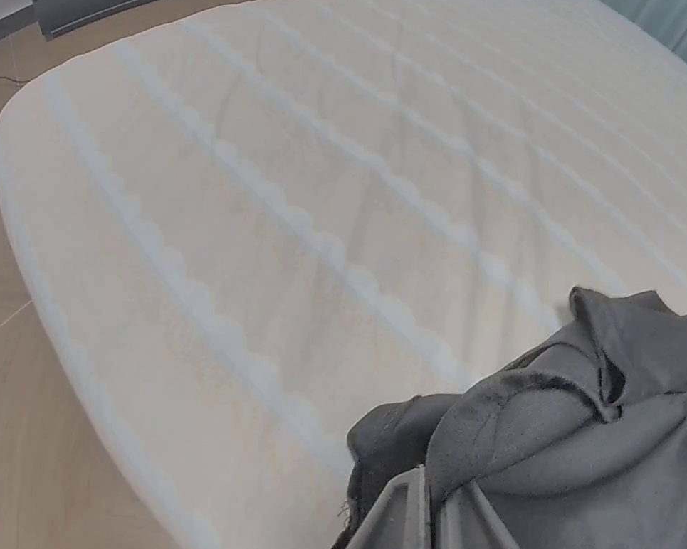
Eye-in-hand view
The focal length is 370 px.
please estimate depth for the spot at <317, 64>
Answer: Its depth is about 13.3 inches.
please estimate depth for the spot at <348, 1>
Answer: Its depth is about 17.2 inches.
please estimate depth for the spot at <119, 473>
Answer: Its depth is about 6.5 inches.
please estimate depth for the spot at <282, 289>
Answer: Its depth is about 8.3 inches.
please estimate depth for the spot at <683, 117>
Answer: Its depth is about 17.3 inches.
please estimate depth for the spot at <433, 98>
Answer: Its depth is about 12.9 inches.
